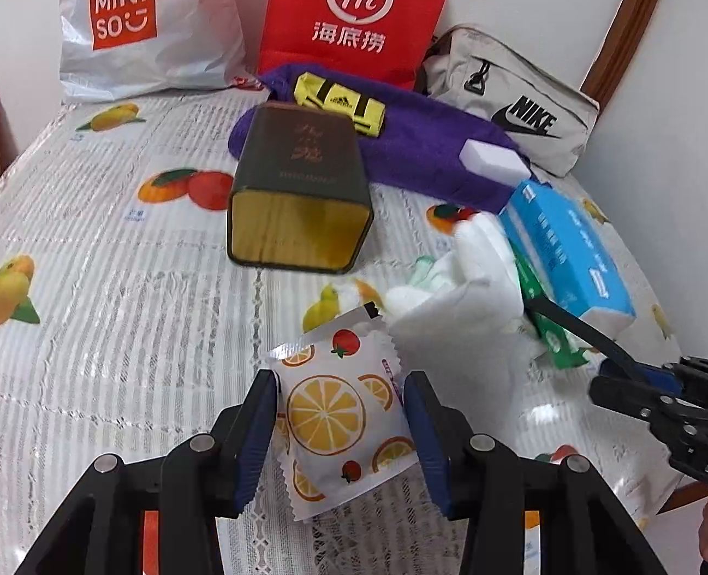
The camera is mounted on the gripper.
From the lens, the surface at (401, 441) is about 0.11m away.
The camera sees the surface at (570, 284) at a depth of 0.23m.
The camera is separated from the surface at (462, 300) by 0.16m.
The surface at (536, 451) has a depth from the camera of 0.18m.
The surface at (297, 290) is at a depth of 0.21m.
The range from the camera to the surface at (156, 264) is 0.19m.
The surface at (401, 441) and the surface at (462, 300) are 0.08m apart.
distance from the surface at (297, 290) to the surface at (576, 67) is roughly 0.82m
